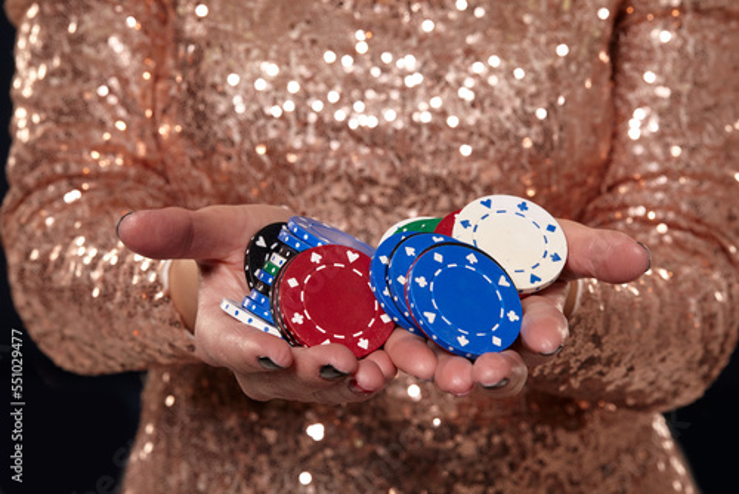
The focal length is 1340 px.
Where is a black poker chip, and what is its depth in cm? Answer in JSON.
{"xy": [260, 250], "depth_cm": 42.8}
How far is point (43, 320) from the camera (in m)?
0.507
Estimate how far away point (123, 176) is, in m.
0.517
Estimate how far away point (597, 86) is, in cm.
52.7
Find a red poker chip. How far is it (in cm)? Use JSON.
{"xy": [331, 300], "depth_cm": 43.4}
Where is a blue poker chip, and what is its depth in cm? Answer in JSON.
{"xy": [464, 300], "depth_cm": 42.7}
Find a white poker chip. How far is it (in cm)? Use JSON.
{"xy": [515, 238], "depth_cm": 44.8}
